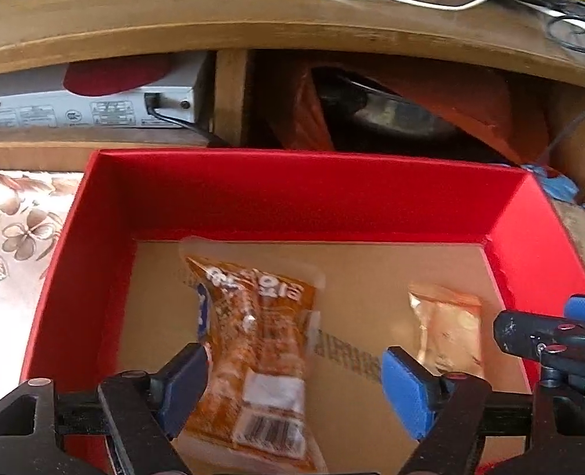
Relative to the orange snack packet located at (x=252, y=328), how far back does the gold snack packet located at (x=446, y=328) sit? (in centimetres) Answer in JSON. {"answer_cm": 3.2}
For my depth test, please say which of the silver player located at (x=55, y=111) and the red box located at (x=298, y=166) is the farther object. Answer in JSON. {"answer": "silver player"}
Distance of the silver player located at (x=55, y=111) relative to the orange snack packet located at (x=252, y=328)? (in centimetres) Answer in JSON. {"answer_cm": 23.4}
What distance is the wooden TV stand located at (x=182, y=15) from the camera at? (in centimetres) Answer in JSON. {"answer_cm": 22.9}
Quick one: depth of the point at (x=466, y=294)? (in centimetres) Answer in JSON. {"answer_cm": 26.7}
